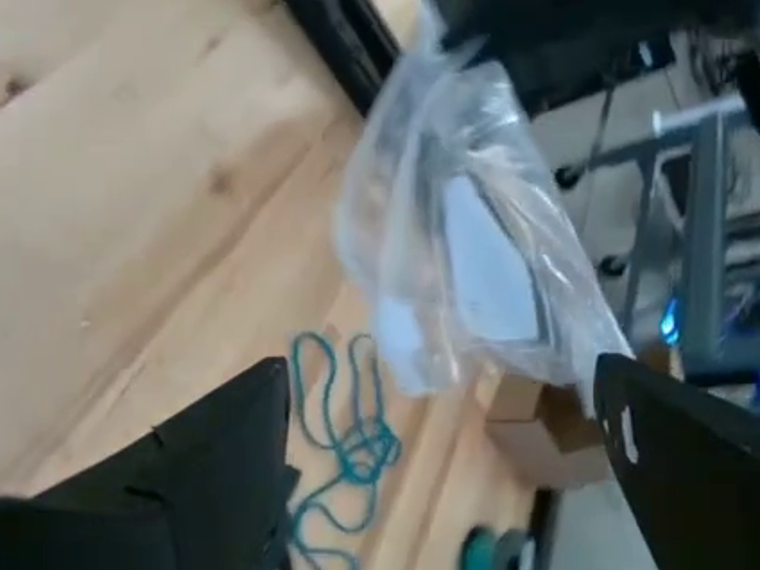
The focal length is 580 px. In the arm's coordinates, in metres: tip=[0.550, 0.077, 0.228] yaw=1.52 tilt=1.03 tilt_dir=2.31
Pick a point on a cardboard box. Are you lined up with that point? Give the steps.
Cardboard box: pixel (542, 432)
Going straight down, the gripper lands at: (11, 429)
Offset right in the picture: about 0.405 m
Offset up in the picture: about 0.015 m
Picture right, in the arm's axes = (cos(yaw), sin(yaw)) = (cos(1.52), sin(1.52)) = (0.051, 0.999)
Picture up, in the arm's axes = (-sin(yaw), cos(yaw)) = (-0.999, 0.051)
Move = offset right * picture right + offset up * picture up = 0.405 * (0.051, 0.999) + 0.015 * (-0.999, 0.051) = (0.006, 0.405) m
Target = tip + move = (0.550, 0.077) + (0.006, 0.405) = (0.556, 0.482) m
Length of the move = sqrt(0.006^2 + 0.405^2) = 0.405 m
Lined up (within 0.02 m)? 0.405 >= 0.02, so no
